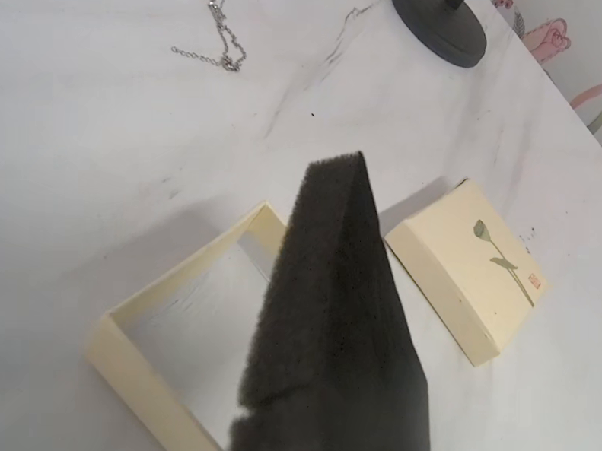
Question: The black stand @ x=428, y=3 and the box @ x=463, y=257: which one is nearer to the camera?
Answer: box

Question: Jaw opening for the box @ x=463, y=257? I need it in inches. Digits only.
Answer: 3.3

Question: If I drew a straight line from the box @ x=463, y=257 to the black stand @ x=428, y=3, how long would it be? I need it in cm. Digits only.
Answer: 28.4

